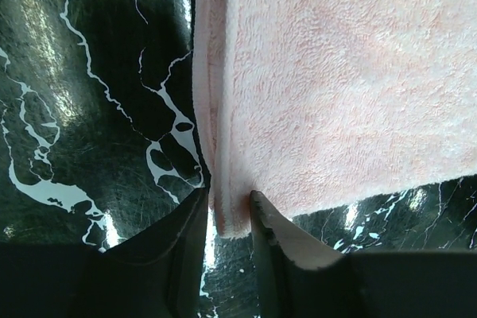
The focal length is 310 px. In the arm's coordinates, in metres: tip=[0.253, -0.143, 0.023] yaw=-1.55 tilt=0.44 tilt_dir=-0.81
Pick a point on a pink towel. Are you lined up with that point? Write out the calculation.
Pink towel: pixel (350, 84)
Where the gripper would land: (228, 198)
Error right in the image ≈ 0.055 m
Error up in the image ≈ 0.052 m
Image right, in the arm's axes = (cos(yaw), sin(yaw)) = (cos(-1.55), sin(-1.55)) = (0.021, -1.000)
Image up, in the arm's axes = (-sin(yaw), cos(yaw)) = (1.000, 0.021)
Move = error right × image right + error up × image up = 0.055 × (0.021, -1.000) + 0.052 × (1.000, 0.021) = (0.053, -0.054) m
New position = tip + move = (0.253, -0.143) + (0.053, -0.054) = (0.306, -0.197) m
Distance to move = √(0.053² + (-0.054)²) = 0.076 m
Lined up (within 0.02 m)? 0.076 ≥ 0.02, so no
